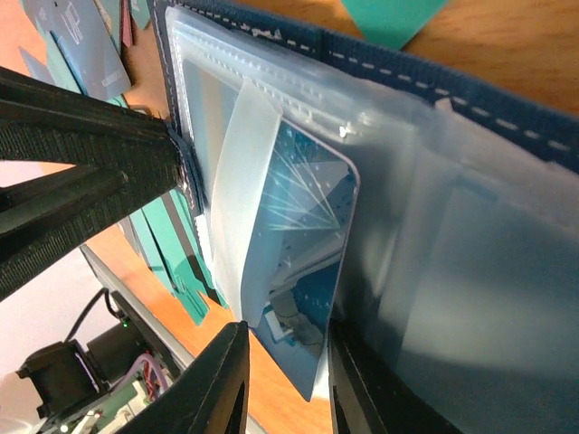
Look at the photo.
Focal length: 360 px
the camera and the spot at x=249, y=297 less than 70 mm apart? no
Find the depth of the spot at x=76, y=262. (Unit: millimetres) about 713 mm
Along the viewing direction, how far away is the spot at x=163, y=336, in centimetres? about 39.3 cm
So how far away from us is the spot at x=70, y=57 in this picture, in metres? about 0.165 m
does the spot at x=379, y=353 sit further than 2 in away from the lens yes
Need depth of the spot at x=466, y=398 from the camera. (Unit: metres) about 0.064 m
